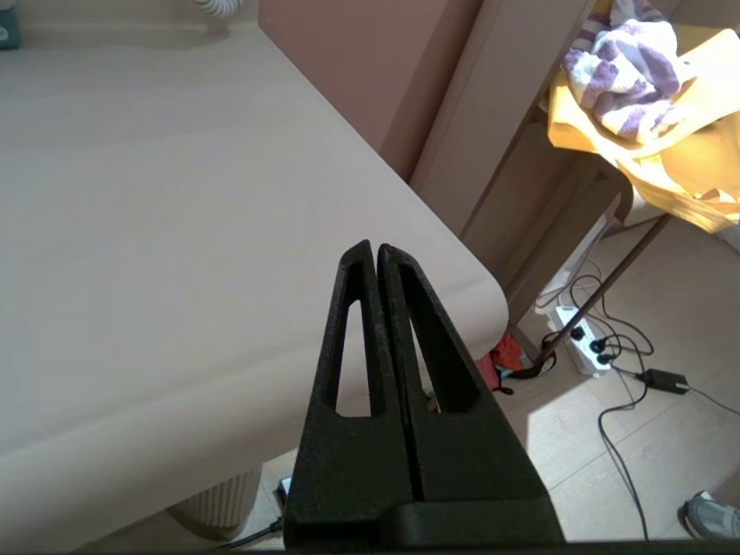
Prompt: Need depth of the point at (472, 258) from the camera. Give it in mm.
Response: 391

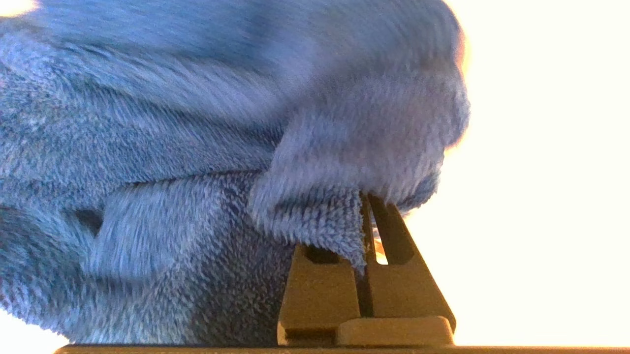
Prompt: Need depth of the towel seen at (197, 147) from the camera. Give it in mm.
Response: 144

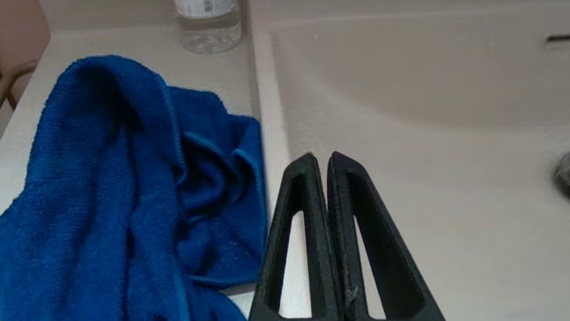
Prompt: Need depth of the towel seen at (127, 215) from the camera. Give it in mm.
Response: 278

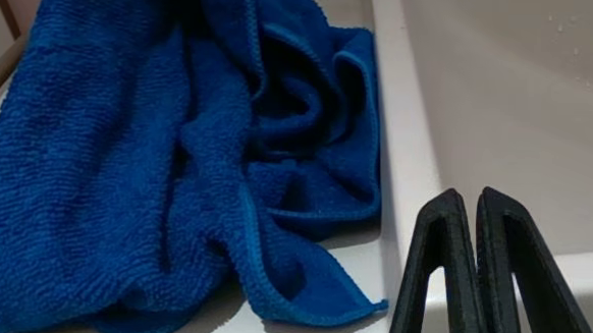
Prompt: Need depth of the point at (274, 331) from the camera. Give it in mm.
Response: 233

